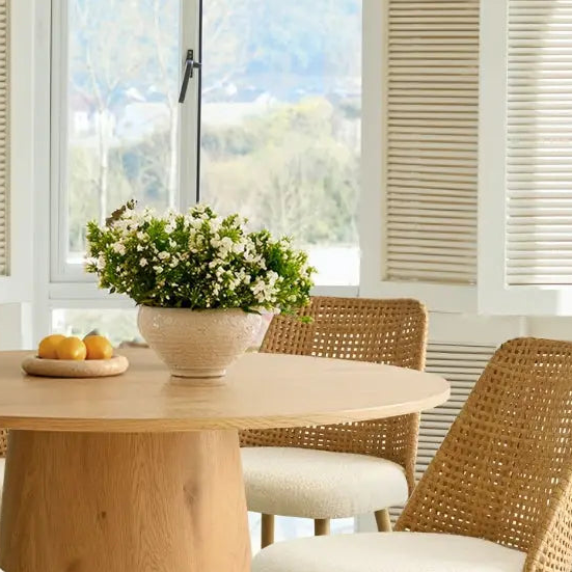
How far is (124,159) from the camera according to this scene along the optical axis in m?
4.96

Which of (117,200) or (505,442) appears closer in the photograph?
(505,442)

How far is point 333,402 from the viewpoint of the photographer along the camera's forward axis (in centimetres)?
304

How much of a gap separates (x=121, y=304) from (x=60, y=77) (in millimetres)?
677

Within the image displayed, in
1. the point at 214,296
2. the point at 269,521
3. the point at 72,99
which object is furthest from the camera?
the point at 72,99

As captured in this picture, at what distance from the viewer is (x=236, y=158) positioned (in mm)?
4957

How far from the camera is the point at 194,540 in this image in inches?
125

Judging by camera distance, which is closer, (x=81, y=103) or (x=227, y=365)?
(x=227, y=365)

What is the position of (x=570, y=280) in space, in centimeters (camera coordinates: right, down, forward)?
(71, -1, 439)

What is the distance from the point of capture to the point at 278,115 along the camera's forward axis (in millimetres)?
4934

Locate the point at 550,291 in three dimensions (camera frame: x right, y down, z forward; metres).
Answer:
(0.66, 0.01, 4.38)

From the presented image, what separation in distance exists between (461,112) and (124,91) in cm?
105

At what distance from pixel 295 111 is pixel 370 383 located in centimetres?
173

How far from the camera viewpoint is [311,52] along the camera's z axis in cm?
491

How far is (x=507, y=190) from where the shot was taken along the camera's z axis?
438cm

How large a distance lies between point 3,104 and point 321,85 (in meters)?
0.92

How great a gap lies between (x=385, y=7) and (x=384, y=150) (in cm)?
37

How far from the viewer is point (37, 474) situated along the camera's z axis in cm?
315

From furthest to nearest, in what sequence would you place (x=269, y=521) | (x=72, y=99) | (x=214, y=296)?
(x=72, y=99), (x=269, y=521), (x=214, y=296)

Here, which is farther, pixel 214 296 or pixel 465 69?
pixel 465 69

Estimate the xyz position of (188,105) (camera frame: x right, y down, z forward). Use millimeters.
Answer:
(-279, -518, 4933)

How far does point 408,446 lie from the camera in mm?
4058

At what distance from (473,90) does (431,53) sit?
16cm
